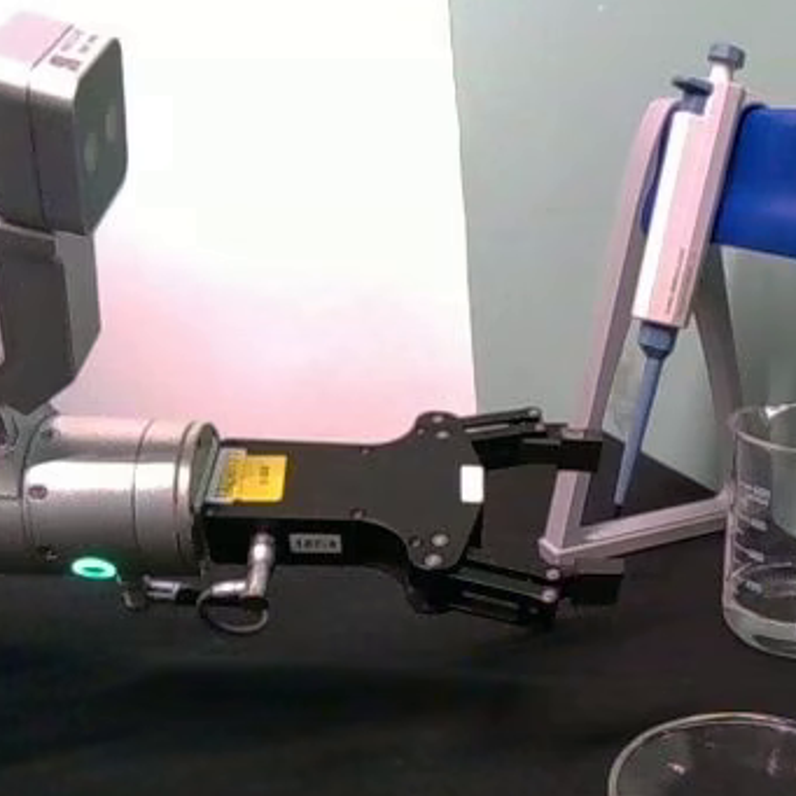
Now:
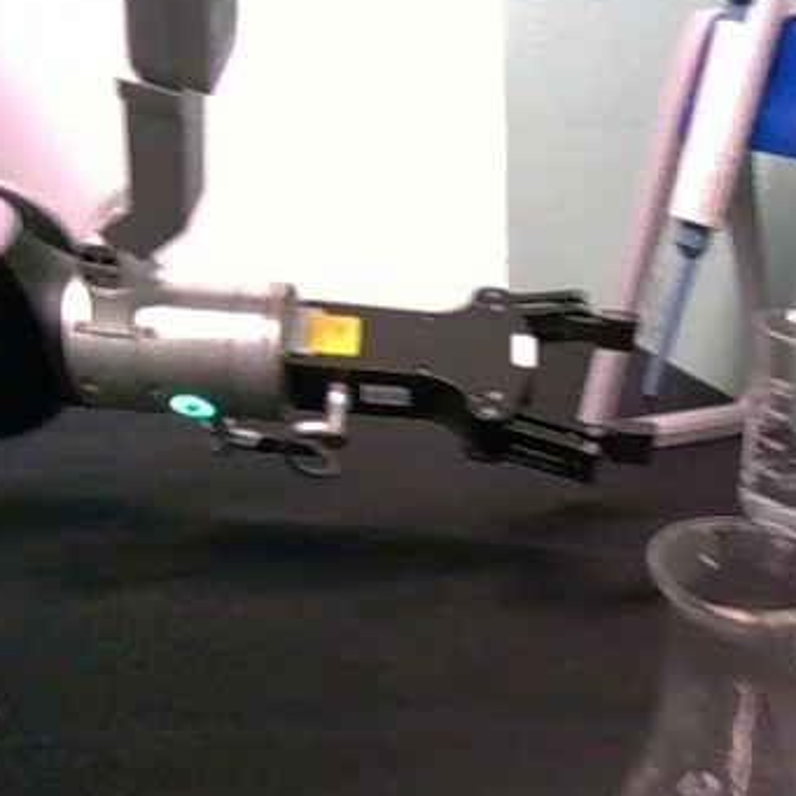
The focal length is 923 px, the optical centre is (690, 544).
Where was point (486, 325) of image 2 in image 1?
[430, 455]
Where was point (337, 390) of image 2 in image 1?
[260, 543]
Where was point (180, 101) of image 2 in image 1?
[54, 244]
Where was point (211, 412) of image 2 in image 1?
[114, 572]
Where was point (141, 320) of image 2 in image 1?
[28, 479]
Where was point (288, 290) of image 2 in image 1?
[204, 431]
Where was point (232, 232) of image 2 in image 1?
[186, 333]
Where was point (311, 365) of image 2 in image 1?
[230, 515]
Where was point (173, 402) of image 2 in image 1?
[71, 565]
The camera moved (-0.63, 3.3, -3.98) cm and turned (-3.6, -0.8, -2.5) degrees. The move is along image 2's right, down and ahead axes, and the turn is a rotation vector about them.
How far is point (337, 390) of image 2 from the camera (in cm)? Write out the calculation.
In image 1: (260, 543)
Lens distortion: small
Without the rotation = (260, 543) rotated by (3.6, 0.8, 2.5) degrees = (276, 467)
Disparity in y = 467 − 390 = 77 px
Pixels from centre = 467 − 544 = -77 px
Depth = (focal length × move down − pixels from centre × move ahead) / disparity = (923 × 3.3 − (-77) × (-3.98)) / 77 = (3045.9 − 306.46) / 77 = 2739.44 / 77 = 35.6 cm
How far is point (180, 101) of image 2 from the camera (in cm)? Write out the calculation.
In image 1: (54, 244)
Lens distortion: too large to triangulate
Depth by eye ≈ 27.6 cm
